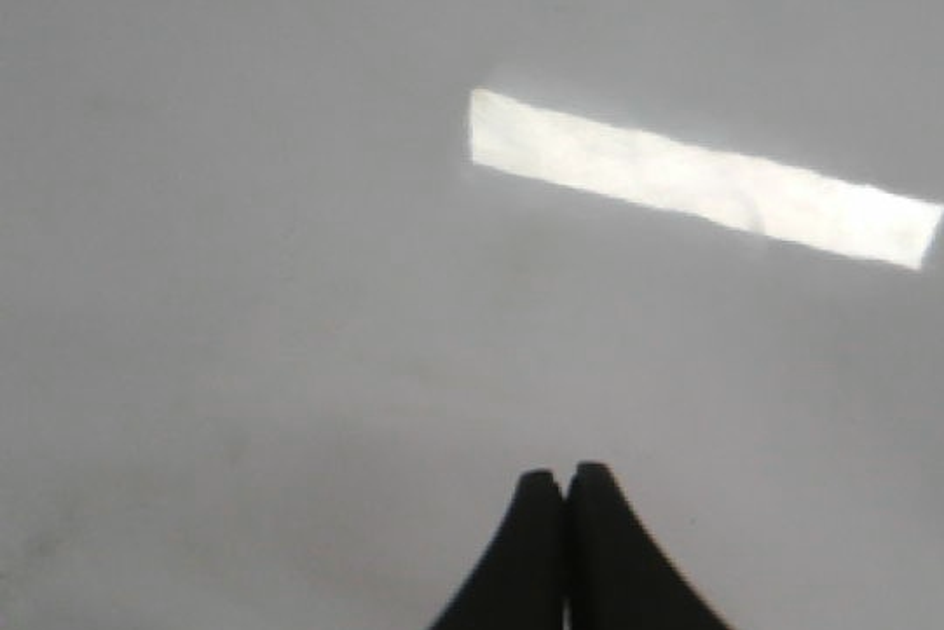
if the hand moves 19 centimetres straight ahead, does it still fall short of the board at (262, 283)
nope

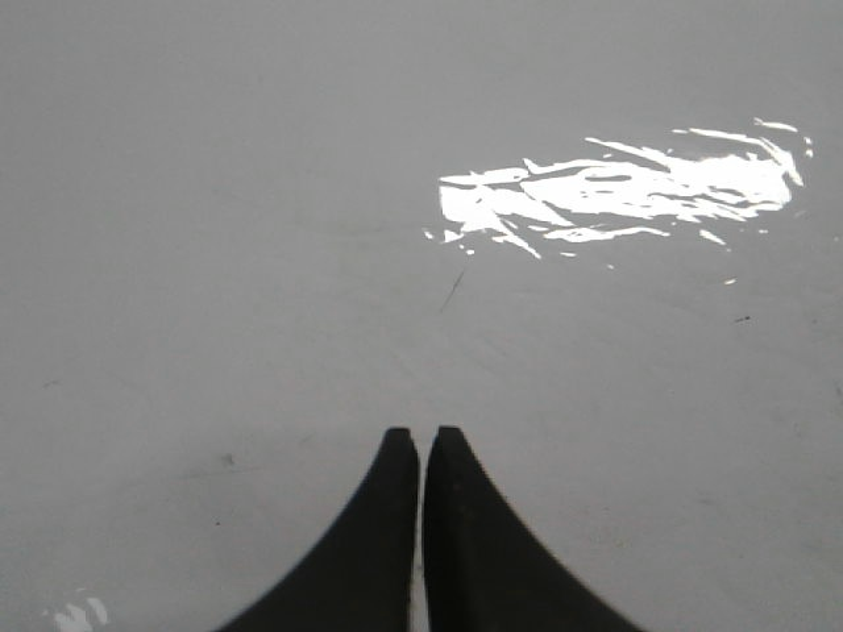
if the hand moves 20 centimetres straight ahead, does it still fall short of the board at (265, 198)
nope

